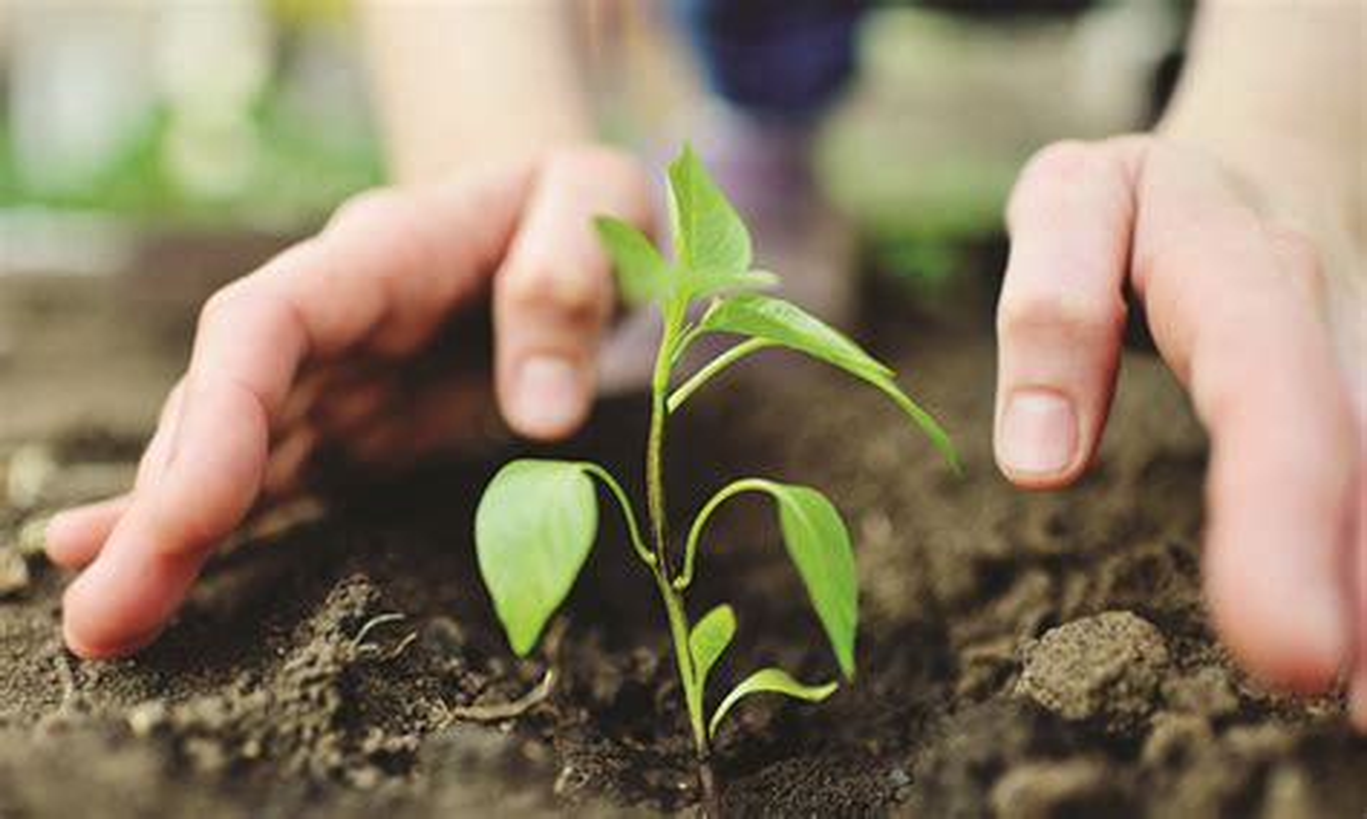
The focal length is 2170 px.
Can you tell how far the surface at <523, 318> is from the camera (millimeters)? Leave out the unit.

617

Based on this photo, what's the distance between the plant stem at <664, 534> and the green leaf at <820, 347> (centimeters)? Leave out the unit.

7.7

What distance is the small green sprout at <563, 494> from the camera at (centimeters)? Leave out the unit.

42.9

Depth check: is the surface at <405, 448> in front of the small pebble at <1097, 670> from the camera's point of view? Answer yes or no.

no

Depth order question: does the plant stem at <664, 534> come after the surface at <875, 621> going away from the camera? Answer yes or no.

no

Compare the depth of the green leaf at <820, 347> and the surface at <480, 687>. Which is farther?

surface at <480, 687>

